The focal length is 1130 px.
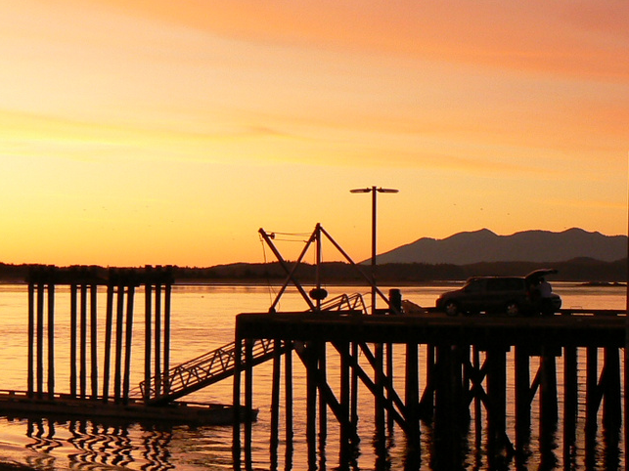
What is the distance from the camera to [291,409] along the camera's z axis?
36.3 meters

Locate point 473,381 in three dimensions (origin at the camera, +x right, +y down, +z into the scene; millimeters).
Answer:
(5518, 5088, 38647)

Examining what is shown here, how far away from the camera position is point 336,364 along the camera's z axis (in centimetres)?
7786

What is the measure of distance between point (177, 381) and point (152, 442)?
15.8m

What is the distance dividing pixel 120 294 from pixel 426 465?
705 inches

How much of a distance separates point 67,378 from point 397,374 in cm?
1894

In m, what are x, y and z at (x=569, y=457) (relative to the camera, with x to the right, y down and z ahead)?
(7.32, 6.41, 31.60)

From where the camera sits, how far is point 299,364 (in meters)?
75.5

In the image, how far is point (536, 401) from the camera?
176ft

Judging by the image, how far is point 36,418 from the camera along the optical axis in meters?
44.5

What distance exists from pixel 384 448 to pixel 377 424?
108 cm

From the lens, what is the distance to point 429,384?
40.4m

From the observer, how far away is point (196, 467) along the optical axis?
3324cm

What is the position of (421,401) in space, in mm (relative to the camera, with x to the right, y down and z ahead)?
(3735, 5838, 39296)

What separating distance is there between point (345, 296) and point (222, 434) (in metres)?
6.78

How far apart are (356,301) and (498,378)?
9.89 meters

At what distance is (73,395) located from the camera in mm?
46314

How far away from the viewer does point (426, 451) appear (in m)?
35.9
